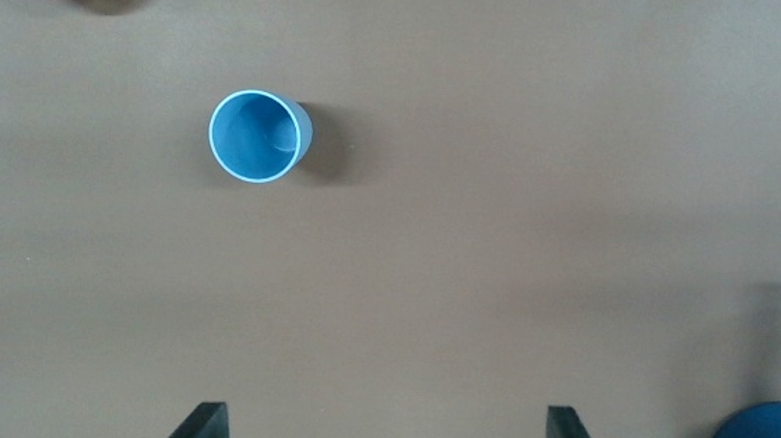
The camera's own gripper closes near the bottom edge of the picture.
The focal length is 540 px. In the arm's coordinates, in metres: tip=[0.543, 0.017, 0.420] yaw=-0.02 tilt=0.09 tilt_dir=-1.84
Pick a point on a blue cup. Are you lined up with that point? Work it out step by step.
Blue cup: at (261, 130)
Going straight down, the gripper lands at: (422, 198)
Error right in the picture ≈ -0.162 m
Error up in the picture ≈ 0.077 m
Picture right, in the arm's axes = (cos(yaw), sin(yaw)) = (cos(-0.02), sin(-0.02)) = (1.000, -0.020)
Picture up, in the arm's axes = (-sin(yaw), cos(yaw)) = (0.020, 1.000)
Move = error right × picture right + error up × picture up = -0.162 × (1.000, -0.020) + 0.077 × (0.020, 1.000) = (-0.160, 0.080) m
New position = tip + move = (0.543, 0.017) + (-0.160, 0.080) = (0.383, 0.097) m
Length of the move = √((-0.160)² + 0.080²) = 0.179 m
Lined up (within 0.02 m)? 0.179 ≥ 0.02, so no
